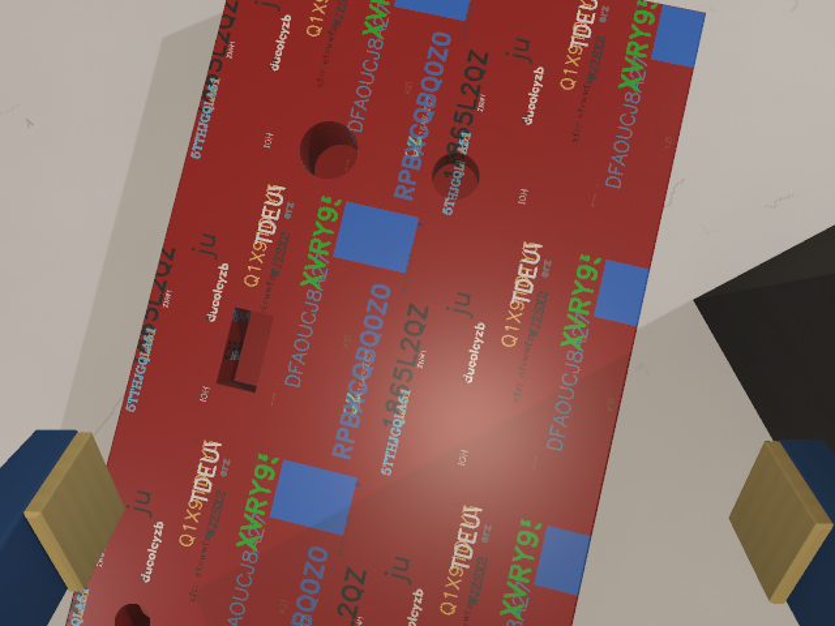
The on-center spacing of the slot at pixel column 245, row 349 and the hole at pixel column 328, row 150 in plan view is 1.7 inches.
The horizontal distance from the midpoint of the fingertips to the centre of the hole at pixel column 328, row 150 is 2.5 inches.
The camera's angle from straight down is 4°.
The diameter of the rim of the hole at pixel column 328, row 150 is 0.5 inches.
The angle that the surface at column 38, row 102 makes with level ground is 0°.
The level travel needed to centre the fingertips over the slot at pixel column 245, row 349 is 1.6 inches.
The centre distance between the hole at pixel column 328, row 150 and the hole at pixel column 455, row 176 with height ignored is 1.0 inches.
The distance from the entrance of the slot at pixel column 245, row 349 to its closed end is 0.4 inches.
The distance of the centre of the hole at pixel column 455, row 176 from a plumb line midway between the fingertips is 2.1 inches.
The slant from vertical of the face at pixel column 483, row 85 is 90°.
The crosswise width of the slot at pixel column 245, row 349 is 0.3 inches.
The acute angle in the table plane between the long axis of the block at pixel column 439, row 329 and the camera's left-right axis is 77°.
